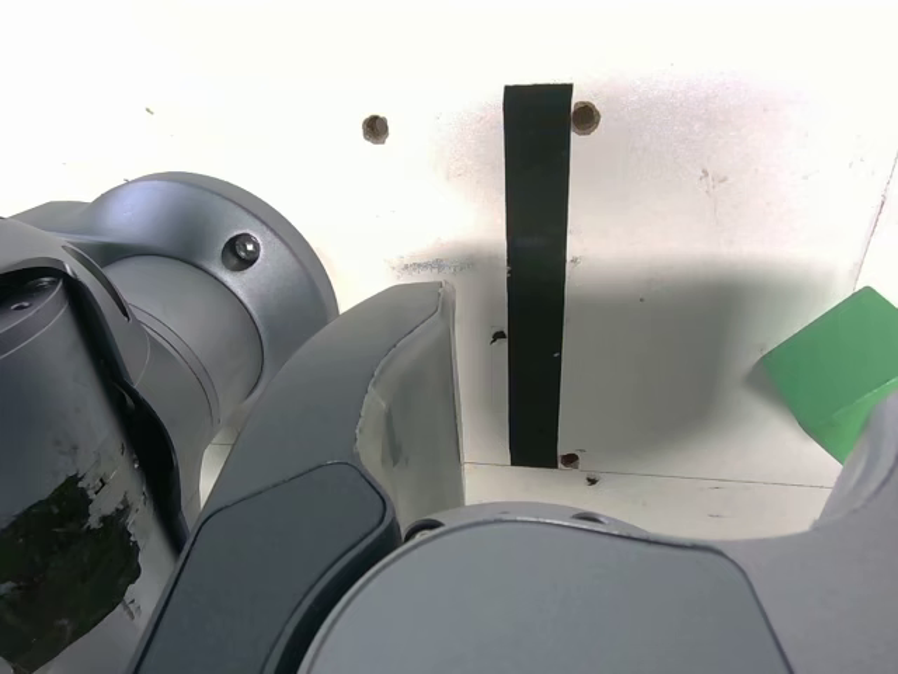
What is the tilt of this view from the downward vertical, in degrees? about 32°
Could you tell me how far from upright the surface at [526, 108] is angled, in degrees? about 90°
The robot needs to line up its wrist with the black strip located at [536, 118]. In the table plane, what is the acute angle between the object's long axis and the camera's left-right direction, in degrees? about 86°
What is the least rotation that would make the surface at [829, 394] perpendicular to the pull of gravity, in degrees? about 90°
